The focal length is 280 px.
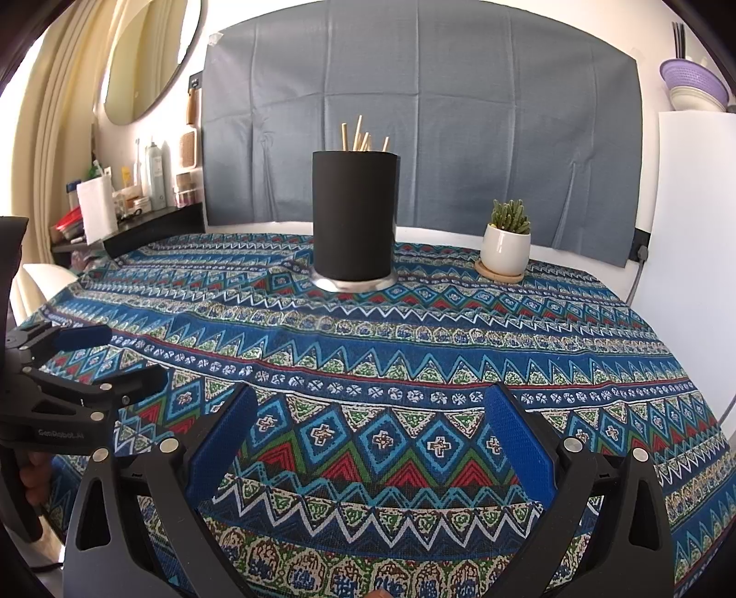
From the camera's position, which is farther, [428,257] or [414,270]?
[428,257]

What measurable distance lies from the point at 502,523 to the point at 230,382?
20.4cm

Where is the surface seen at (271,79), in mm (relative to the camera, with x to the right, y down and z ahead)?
(-233, -550, 494)

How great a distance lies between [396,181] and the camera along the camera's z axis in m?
0.307

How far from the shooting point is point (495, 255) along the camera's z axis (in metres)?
0.385

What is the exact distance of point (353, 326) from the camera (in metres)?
0.272

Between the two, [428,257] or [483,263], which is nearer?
[483,263]

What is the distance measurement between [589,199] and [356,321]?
626 mm

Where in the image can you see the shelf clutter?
(123, 193)

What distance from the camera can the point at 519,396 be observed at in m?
0.188

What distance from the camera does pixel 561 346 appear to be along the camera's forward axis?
0.799 feet

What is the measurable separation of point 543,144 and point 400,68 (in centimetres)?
34.8

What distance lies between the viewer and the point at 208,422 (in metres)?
0.074

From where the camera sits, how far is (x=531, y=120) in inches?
17.12

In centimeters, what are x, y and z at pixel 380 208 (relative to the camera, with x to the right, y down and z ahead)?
(1.5, -11.0, 30.5)

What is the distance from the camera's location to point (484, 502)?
115mm

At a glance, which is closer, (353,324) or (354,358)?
(354,358)

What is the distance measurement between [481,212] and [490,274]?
0.788 ft
